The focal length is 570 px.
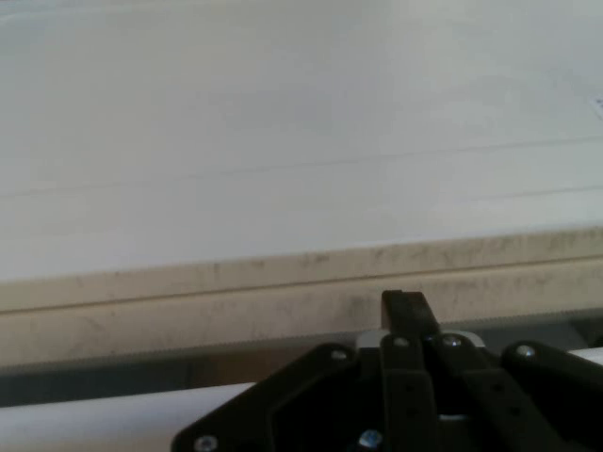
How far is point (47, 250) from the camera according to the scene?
22.6cm

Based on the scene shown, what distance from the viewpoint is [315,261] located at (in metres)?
0.221

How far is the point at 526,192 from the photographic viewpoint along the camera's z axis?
240 mm

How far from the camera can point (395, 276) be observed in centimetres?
22.8

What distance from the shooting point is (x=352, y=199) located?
242mm

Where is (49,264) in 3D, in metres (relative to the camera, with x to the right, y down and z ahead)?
(-0.096, 0.015, 0.220)

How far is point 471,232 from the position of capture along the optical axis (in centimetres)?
22.3

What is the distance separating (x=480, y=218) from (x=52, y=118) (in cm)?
22.3

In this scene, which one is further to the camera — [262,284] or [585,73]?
[585,73]

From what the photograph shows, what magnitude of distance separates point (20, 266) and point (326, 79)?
0.188 m

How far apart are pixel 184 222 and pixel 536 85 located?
0.663 ft

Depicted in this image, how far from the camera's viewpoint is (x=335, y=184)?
0.820 feet

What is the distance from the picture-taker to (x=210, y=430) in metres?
0.105

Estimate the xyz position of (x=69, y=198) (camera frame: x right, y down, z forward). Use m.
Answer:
(-0.102, -0.012, 0.251)

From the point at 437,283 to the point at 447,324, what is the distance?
0.022m

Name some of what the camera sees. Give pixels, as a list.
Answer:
- white handle [95, 420]
